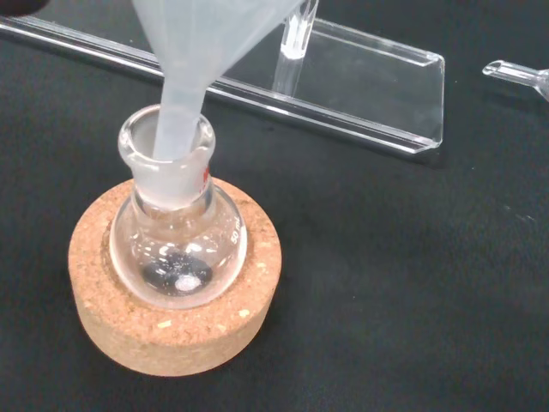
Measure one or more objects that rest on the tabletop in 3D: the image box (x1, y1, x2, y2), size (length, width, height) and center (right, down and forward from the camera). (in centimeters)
1. clear glass tube: [110, 106, 247, 309], [4.7, 3.0, 9.0], [-3.1, 1.4, 17.8] cm

